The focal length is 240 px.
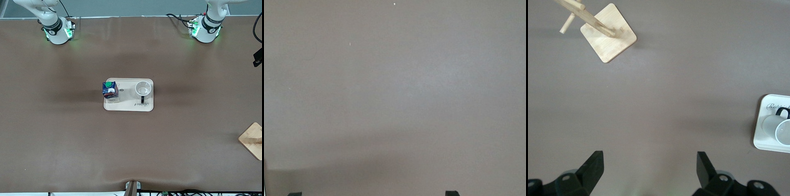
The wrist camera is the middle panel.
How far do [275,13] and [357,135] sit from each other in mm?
399

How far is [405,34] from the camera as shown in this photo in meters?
0.638

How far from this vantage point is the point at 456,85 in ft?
2.072

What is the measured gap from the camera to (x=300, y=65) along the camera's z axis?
0.651 m

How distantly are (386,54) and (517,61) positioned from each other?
334mm

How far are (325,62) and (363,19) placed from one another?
0.151m

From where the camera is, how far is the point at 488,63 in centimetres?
62.8

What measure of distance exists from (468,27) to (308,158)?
1.798 ft

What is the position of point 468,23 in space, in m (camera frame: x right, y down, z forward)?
(0.189, -0.190, 0.631)

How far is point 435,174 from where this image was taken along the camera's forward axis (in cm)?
63.3

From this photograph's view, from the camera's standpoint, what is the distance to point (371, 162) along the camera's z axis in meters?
0.641

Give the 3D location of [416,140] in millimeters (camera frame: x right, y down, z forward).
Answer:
(56, 113, 636)

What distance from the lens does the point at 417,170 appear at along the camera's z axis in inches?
25.02

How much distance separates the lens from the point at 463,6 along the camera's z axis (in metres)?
0.631

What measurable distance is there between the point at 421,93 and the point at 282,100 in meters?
0.377

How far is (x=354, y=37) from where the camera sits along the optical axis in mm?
645

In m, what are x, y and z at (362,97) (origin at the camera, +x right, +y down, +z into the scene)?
(-0.087, 0.000, 0.643)

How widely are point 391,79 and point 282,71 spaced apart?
0.982 feet
